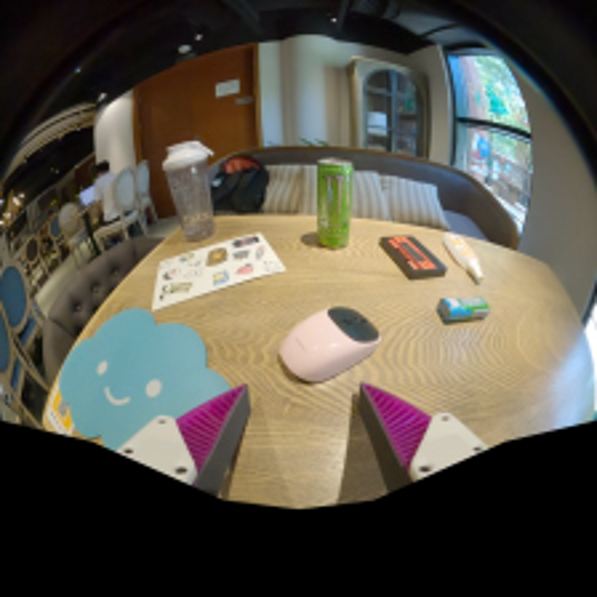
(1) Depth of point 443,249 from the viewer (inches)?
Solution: About 16.1 inches from the camera.
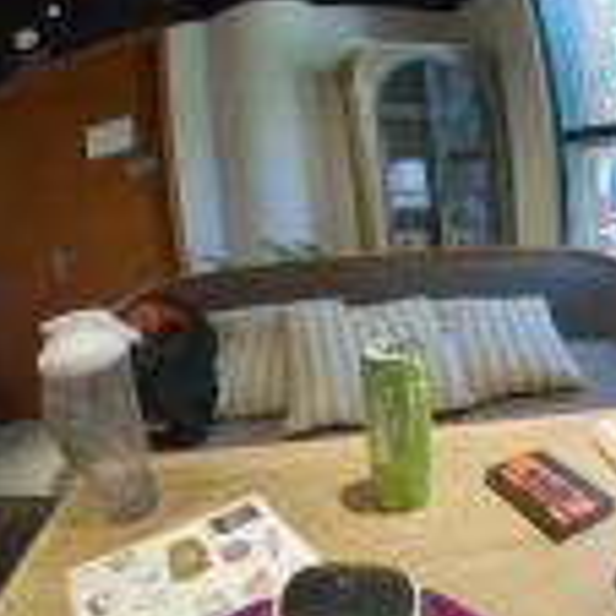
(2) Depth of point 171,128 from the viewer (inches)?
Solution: About 105.9 inches from the camera.
